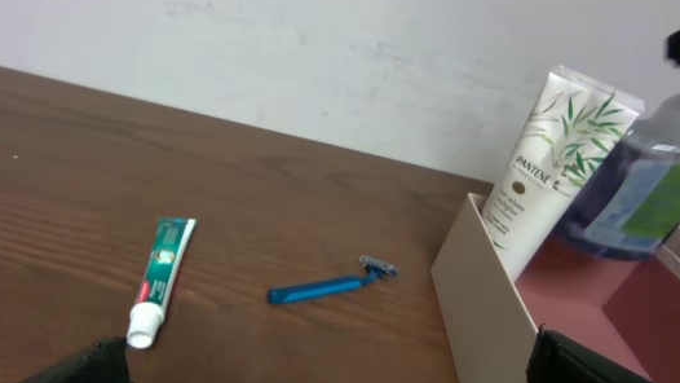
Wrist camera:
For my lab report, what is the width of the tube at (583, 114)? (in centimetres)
5.3cm

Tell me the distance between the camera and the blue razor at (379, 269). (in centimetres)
Maybe 39.3cm.

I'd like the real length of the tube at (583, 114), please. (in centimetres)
Around 12.9cm, longest side.

